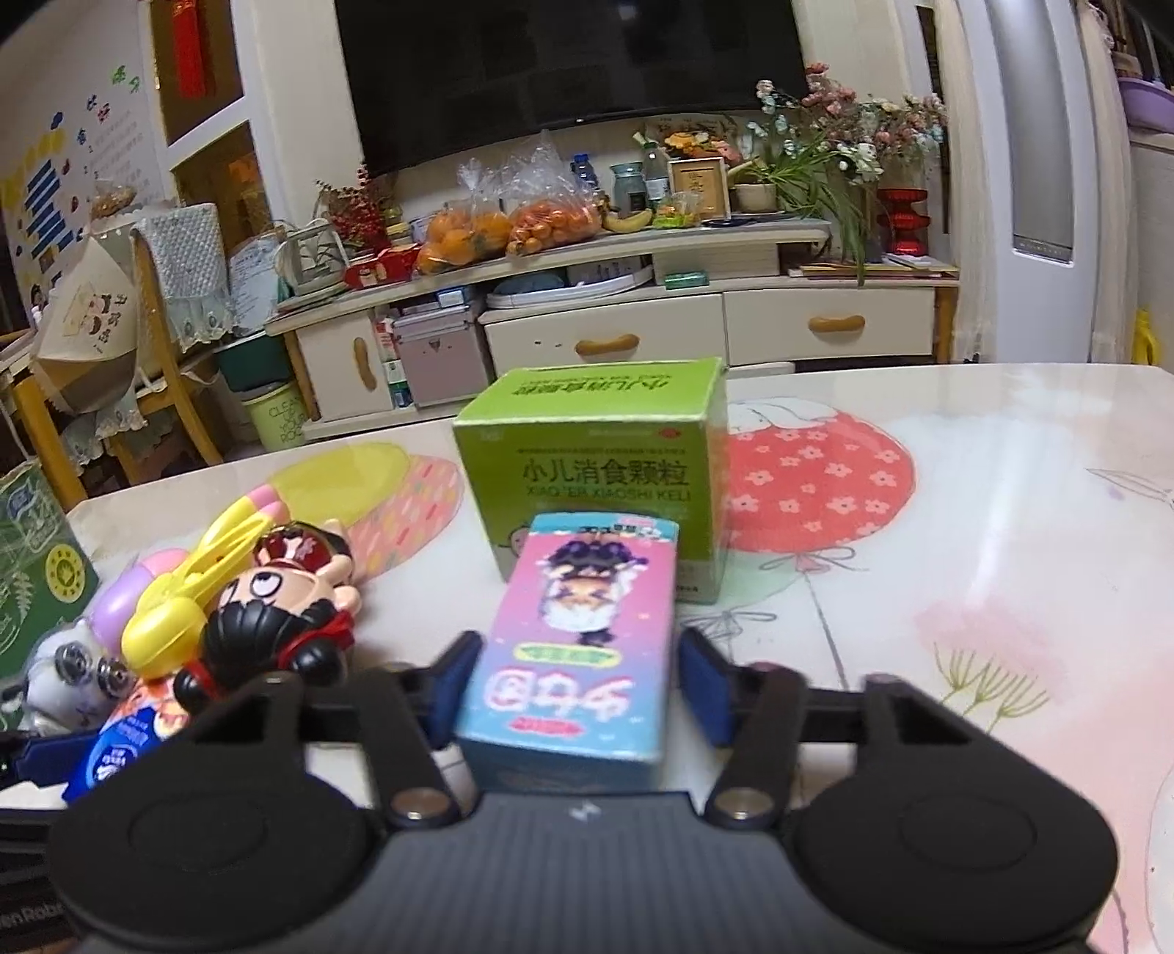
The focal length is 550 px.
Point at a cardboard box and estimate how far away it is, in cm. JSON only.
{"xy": [569, 687], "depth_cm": 10.2}
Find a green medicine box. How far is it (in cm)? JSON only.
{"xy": [629, 439], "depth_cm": 15.1}
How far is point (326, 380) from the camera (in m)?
1.259
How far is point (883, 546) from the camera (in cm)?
18.1
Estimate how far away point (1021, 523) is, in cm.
17.1
